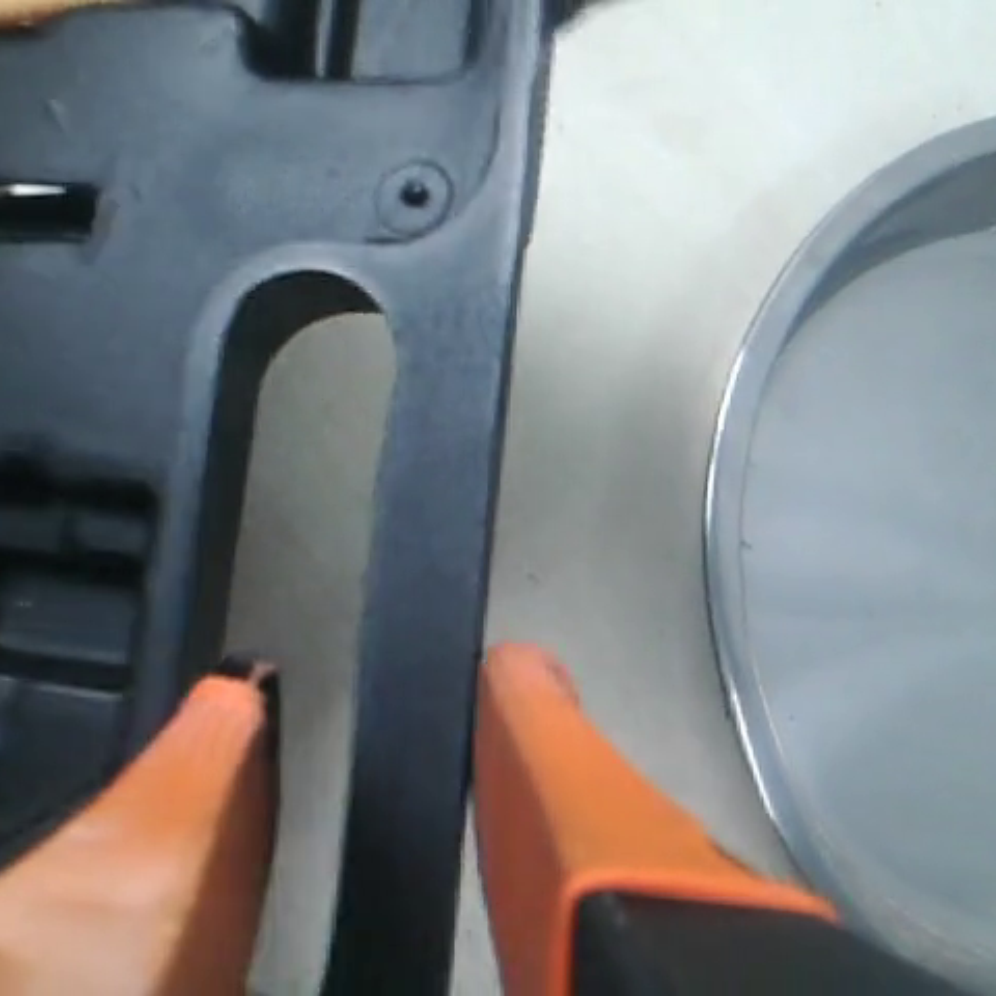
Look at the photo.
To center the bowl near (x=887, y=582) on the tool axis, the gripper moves 132 mm to the right and 52 mm down.
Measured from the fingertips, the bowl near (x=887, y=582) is 196 mm away.
